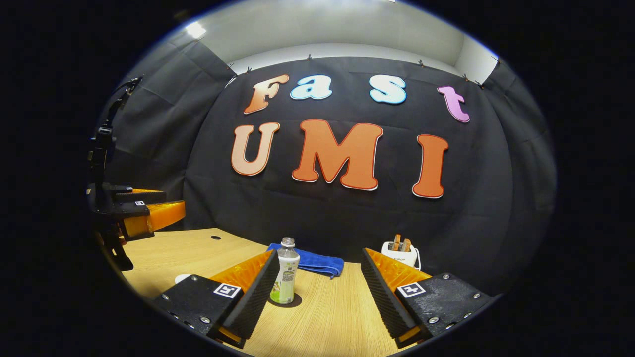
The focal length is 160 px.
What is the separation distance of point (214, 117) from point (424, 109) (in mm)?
1347

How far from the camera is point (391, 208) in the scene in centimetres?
56.3

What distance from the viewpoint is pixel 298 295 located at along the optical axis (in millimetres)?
338

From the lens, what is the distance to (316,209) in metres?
0.643

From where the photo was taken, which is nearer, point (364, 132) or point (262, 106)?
point (364, 132)

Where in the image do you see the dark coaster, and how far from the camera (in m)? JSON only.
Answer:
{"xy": [296, 301], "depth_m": 0.306}

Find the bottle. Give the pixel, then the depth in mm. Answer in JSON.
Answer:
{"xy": [285, 272], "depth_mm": 279}

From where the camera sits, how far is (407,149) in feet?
1.837

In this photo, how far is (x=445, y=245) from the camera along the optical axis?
18.63 inches

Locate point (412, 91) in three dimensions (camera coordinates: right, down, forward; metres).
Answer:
(0.477, -0.526, 0.575)

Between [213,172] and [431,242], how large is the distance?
1.224 m

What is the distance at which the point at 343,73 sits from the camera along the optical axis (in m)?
0.689

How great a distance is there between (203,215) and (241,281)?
1.007 metres

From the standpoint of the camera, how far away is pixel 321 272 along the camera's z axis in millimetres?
512

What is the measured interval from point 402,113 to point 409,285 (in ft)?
2.439

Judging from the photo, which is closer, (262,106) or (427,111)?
(427,111)

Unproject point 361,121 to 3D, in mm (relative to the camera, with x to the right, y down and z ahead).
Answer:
(186, -303, 623)

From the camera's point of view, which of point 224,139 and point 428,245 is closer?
point 428,245

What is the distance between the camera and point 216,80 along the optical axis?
855 millimetres
